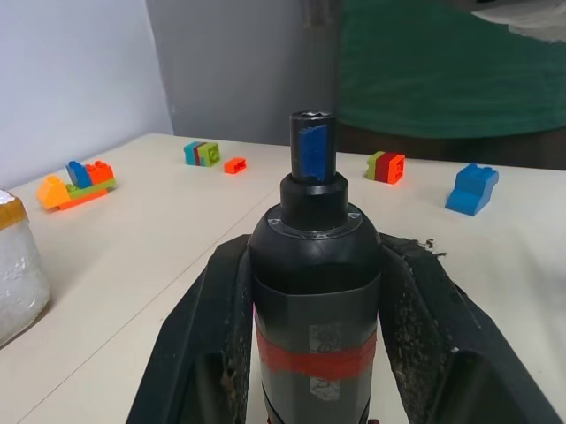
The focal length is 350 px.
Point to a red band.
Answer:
(316, 360)

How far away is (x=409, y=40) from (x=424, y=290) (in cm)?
49.7

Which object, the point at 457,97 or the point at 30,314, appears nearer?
the point at 30,314

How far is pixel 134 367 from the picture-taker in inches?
9.16

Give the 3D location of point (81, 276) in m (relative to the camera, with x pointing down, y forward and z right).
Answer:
(0.059, 0.324, -0.189)

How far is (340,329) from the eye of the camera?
0.081 metres

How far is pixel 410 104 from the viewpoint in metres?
0.512

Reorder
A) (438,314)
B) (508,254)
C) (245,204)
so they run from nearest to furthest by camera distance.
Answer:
(438,314) → (508,254) → (245,204)

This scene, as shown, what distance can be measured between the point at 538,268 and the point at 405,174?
22.0 centimetres

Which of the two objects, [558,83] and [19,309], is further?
[558,83]

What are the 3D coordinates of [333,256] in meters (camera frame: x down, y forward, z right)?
(0.009, 0.076, 0.011)

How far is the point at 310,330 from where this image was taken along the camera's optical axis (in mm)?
81

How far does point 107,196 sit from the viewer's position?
1.587 feet

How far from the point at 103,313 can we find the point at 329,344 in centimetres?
25.8

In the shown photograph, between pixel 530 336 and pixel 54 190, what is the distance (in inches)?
20.49

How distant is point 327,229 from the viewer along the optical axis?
79 mm

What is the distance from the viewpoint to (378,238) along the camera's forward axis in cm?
8.4

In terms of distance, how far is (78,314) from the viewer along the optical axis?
0.281m
